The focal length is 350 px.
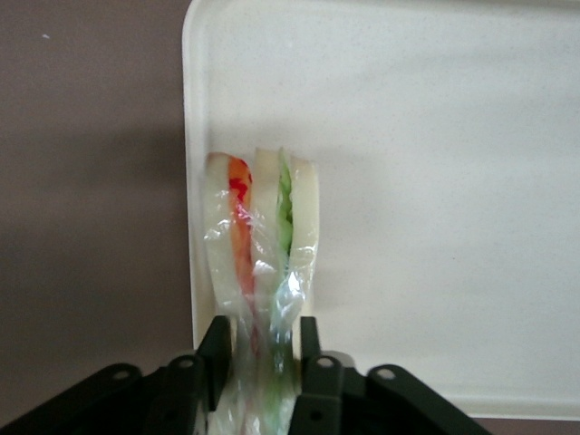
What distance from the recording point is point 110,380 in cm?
10.5

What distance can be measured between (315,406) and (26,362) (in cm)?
25.4

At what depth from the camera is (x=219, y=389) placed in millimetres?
133

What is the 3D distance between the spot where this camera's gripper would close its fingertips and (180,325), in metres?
0.100

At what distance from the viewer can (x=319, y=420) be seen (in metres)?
0.084

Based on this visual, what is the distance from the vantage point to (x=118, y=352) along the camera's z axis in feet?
0.805

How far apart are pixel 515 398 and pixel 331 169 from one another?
0.753 ft

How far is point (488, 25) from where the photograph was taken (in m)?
0.177

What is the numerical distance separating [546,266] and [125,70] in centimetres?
27.8

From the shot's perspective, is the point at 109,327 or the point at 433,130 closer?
the point at 433,130

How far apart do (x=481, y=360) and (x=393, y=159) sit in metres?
0.166

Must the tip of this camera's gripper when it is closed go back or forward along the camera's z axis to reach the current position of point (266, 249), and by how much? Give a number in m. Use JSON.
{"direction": "back", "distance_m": 0.019}

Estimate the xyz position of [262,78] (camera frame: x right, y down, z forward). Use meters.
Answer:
(-0.016, -0.075, 0.183)

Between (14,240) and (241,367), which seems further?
(14,240)

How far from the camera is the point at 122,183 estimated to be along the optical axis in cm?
20.3

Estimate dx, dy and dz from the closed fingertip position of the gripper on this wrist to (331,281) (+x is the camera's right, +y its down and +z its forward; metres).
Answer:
(0.037, -0.014, 0.064)

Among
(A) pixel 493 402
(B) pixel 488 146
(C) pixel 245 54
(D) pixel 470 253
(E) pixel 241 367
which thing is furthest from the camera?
(A) pixel 493 402

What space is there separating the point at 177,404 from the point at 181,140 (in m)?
0.143

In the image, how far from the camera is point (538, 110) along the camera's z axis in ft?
0.630

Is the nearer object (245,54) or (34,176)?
(245,54)

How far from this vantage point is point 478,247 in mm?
221

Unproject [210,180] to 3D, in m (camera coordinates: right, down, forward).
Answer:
(-0.035, -0.018, 0.150)

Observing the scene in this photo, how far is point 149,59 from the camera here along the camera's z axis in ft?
0.591

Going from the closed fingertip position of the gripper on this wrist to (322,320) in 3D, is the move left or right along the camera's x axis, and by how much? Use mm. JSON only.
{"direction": "right", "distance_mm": 32}

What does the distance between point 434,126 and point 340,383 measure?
14.9 centimetres

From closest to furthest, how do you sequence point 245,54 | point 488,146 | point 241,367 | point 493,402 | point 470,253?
1. point 241,367
2. point 245,54
3. point 488,146
4. point 470,253
5. point 493,402

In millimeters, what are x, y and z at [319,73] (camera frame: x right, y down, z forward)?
(14, -78, 184)
